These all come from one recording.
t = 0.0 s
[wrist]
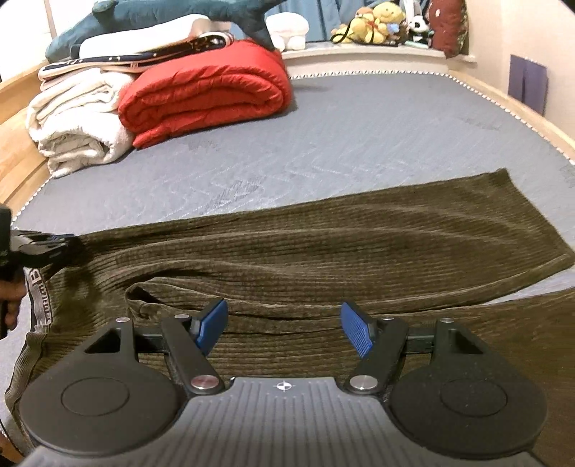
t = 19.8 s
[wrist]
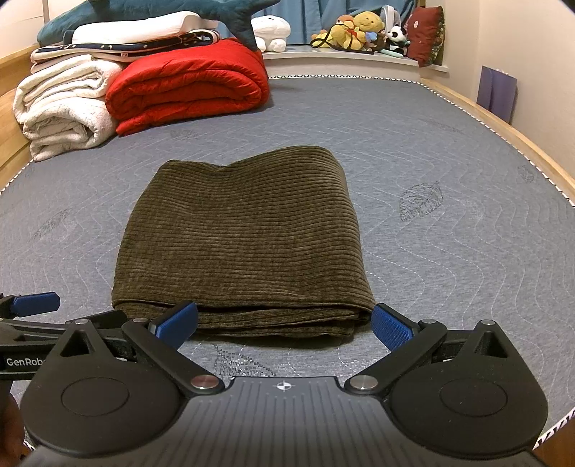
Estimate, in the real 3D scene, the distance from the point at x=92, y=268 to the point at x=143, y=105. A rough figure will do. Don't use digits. seven hundred eight millimetres
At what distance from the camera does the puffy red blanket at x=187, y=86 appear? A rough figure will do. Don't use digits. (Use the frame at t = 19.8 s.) seven hundred forty-seven millimetres
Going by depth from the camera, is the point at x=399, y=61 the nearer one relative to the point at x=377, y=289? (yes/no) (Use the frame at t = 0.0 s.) no
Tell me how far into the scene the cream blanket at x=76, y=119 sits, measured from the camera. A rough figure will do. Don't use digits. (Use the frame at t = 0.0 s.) seven hundred thirty millimetres
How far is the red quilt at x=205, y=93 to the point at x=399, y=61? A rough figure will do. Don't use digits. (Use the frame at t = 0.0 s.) nine hundred ninety-nine millimetres
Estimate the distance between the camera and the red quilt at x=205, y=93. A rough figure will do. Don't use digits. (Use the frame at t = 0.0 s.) seven hundred twenty-six millimetres
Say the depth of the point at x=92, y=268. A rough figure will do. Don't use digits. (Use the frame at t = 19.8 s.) three hundred seventy-six millimetres
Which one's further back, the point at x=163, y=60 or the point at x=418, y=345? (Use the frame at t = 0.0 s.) the point at x=163, y=60
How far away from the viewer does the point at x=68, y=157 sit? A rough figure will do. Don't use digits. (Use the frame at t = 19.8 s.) eight hundred twenty-six millimetres
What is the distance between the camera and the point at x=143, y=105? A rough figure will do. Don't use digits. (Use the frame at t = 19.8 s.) seven hundred eighty-nine millimetres
